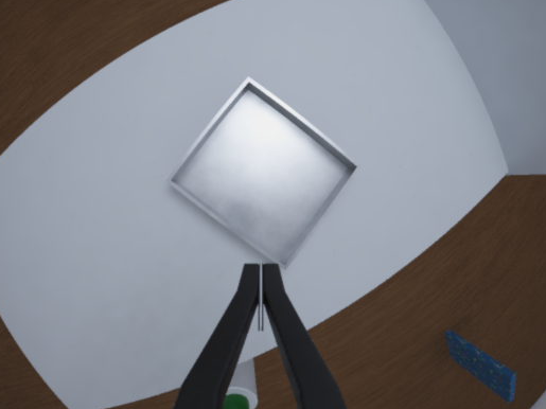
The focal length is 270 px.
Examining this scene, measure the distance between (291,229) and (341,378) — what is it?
1297 mm

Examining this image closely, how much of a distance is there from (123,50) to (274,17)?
101.6cm

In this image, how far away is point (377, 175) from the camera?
1.540 ft

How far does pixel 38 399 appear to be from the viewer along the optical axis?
107.3 centimetres

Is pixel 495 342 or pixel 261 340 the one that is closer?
pixel 261 340

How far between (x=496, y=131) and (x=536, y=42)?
26.2 centimetres

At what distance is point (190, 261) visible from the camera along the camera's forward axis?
0.440 m

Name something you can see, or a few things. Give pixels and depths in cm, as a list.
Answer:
- tray (264, 173): 44.2 cm

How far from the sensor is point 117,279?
42.6cm

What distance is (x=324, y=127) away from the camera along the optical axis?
17.77 inches

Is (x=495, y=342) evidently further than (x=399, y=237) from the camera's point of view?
Yes

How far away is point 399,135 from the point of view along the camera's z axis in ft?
1.541

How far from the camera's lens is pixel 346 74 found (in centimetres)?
45.0

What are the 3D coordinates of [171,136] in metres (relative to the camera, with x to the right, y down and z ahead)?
(-0.168, -0.112, 0.422)

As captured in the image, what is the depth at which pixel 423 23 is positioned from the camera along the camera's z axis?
46.3 centimetres

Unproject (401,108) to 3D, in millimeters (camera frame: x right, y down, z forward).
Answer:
(250, -182, 467)

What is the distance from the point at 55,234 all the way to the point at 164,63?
1.256 ft

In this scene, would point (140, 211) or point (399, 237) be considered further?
point (399, 237)
